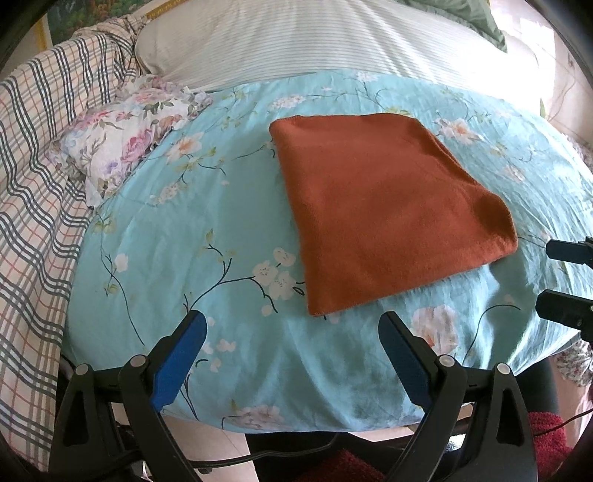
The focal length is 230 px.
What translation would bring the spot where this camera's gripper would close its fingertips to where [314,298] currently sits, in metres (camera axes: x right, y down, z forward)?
(0.018, 0.006, 0.055)

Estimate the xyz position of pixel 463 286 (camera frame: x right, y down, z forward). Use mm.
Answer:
(174, 39, 184)

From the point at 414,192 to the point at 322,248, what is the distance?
0.137 m

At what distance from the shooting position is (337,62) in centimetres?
45.8

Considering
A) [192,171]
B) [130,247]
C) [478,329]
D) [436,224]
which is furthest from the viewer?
[192,171]

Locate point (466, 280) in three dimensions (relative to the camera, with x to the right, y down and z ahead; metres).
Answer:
(0.179, 0.033, 0.185)

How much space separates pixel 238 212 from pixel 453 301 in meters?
0.266

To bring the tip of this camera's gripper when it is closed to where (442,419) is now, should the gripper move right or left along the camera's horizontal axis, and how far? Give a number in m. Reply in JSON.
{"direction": "right", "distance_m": 0.044}

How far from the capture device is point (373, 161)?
0.275 metres

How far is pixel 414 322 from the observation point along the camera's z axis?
181mm

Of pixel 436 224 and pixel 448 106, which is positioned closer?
pixel 436 224

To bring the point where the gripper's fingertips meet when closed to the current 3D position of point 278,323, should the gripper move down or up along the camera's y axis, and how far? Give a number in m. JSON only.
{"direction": "down", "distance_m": 0.029}

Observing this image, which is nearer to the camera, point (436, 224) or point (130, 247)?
point (436, 224)

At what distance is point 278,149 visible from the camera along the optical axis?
12.02 inches

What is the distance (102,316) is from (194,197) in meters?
0.219

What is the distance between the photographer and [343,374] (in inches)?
6.46

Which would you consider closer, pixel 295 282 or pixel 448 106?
pixel 295 282

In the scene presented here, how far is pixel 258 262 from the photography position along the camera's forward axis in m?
0.230

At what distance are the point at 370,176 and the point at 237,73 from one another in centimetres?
55.2

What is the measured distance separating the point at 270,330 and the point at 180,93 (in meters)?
0.719

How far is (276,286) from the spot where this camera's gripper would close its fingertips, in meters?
0.081

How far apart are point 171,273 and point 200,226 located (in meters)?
0.072

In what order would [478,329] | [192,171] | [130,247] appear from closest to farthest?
[478,329] → [130,247] → [192,171]

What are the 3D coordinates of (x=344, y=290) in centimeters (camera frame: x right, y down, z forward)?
(4.4, 3.5, 18.6)

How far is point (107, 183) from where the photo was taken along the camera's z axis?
1.238 ft

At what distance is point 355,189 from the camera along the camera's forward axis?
0.241 metres

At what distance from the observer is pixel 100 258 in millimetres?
272
